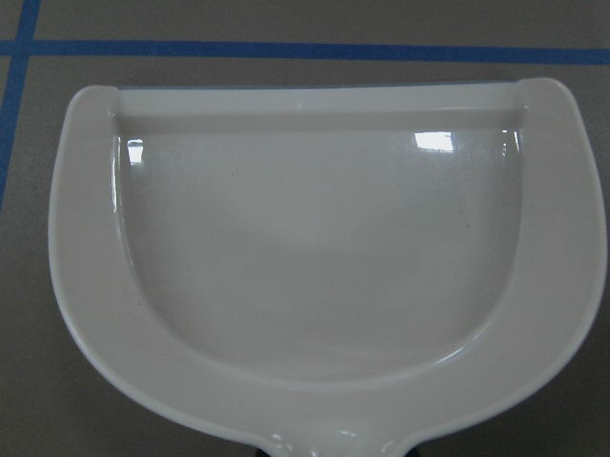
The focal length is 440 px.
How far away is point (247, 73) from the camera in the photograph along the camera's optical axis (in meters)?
0.241

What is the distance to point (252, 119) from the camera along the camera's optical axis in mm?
230

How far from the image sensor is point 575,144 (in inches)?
8.80

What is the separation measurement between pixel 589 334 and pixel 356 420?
12.0 centimetres

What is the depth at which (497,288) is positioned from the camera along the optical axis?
0.216 metres

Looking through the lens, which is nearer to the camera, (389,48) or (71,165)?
(71,165)

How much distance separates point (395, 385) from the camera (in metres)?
0.196

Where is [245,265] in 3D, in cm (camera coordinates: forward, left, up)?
(21.7, 2.9, -1.7)

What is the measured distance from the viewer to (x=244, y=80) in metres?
0.239

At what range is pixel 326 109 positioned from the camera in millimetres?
231

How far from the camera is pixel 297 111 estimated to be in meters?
0.230

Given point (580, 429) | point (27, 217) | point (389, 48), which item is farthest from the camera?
point (389, 48)

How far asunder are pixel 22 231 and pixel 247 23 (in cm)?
16.2

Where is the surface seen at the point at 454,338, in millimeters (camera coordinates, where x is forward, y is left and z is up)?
(210, -70, -51)

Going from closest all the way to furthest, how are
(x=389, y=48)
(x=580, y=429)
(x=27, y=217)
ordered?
(x=580, y=429) → (x=27, y=217) → (x=389, y=48)

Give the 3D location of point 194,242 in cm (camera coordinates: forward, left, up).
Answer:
(22.0, 5.5, -0.6)

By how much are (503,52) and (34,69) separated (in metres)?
0.259

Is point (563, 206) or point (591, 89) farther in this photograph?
point (591, 89)

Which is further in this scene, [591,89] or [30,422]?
[591,89]

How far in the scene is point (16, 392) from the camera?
0.204 m

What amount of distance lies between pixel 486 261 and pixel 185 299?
14.8 cm

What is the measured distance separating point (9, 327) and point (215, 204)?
4.49 inches

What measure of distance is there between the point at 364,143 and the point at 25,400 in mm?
204
